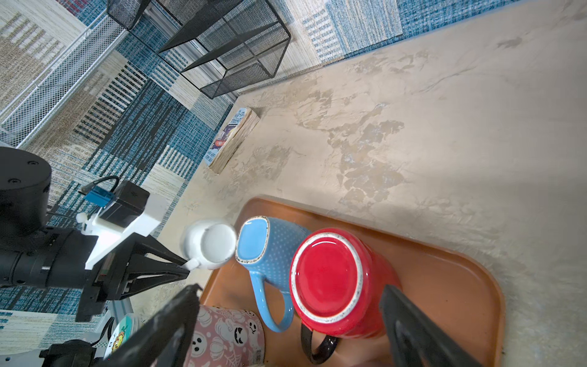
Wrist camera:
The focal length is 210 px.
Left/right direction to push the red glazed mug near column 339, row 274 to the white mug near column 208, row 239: left.
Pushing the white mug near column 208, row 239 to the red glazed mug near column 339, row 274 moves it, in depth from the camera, closer
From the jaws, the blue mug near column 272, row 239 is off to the left as seen in the photo.
